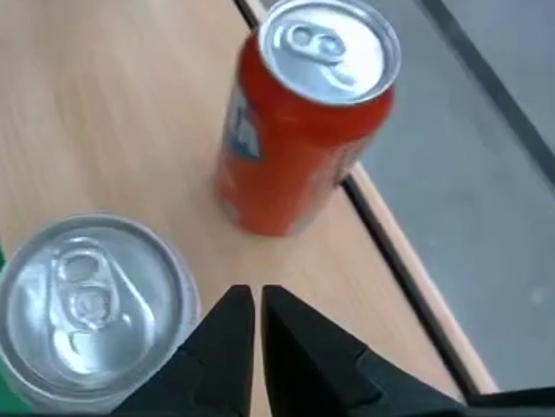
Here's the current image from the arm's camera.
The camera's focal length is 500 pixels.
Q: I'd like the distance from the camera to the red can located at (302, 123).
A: Approx. 19.1 cm
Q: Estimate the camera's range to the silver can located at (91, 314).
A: Approx. 13.5 cm
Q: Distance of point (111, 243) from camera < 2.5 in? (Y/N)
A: N
